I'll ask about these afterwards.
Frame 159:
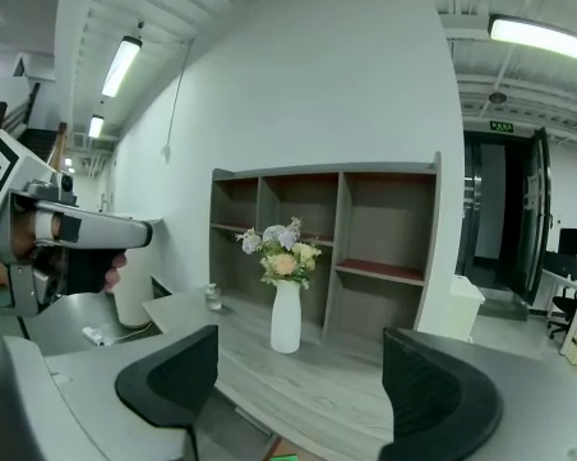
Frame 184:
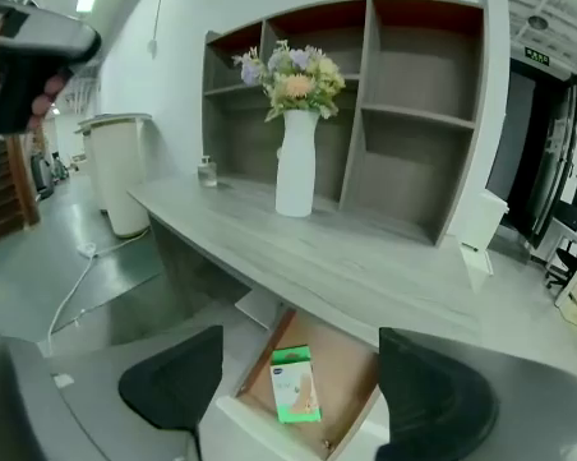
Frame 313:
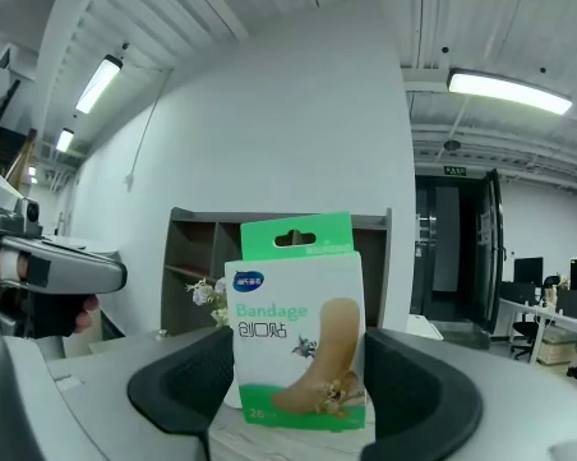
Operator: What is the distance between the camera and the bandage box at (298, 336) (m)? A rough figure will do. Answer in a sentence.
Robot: Looking through the camera, the bandage box at (298, 336) is about 0.08 m away.
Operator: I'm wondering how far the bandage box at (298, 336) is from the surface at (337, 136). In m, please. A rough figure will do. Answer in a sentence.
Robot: A straight line from the surface at (337, 136) to the bandage box at (298, 336) would be 0.73 m long.
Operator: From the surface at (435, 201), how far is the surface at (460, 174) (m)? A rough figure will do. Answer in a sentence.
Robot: Measured point to point, the surface at (435, 201) and the surface at (460, 174) are 0.77 m apart.
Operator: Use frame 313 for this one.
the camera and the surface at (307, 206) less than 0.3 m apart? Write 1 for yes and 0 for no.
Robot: 0
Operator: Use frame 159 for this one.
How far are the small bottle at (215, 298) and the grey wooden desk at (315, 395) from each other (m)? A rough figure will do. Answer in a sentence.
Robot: The direct distance between the small bottle at (215, 298) and the grey wooden desk at (315, 395) works out to 0.53 m.
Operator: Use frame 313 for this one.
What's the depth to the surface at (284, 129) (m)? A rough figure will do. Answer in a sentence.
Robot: The surface at (284, 129) lies at roughly 0.77 m from the camera.
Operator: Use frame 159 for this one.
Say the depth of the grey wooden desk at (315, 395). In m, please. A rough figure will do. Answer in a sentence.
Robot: Measured from the camera, the grey wooden desk at (315, 395) is 0.36 m away.
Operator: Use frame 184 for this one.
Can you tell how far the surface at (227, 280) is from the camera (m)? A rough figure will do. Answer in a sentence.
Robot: The surface at (227, 280) appears at a camera distance of 1.08 m.
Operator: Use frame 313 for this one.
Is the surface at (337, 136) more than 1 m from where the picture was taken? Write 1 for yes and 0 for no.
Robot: 0
